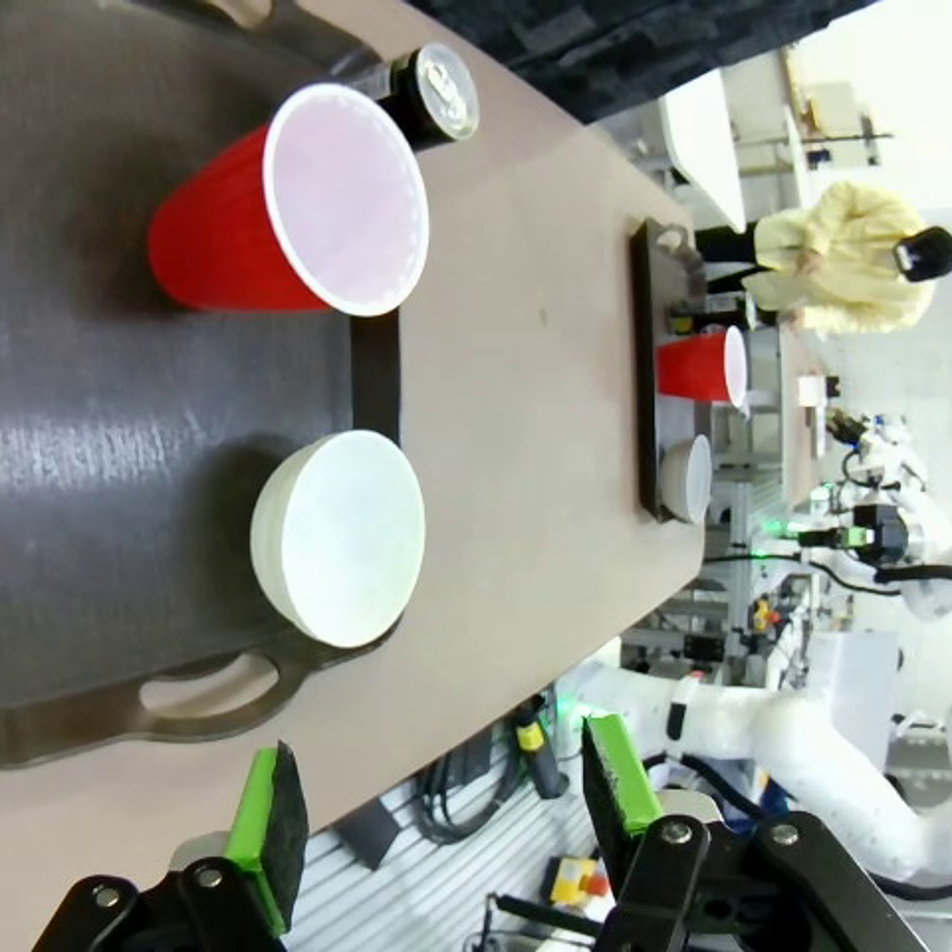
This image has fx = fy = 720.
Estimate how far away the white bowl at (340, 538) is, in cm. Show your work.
Physical size ≈ 11.2 cm
Edge pixels: (338, 433), (338, 647)
Apparent size = 647 - 433 = 214 px
Depth = focal length · physical size / apparent size = 720 · 11.2 / 214 = 37.7 cm
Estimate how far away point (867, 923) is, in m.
0.068
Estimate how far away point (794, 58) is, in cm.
299.6
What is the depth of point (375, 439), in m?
0.382
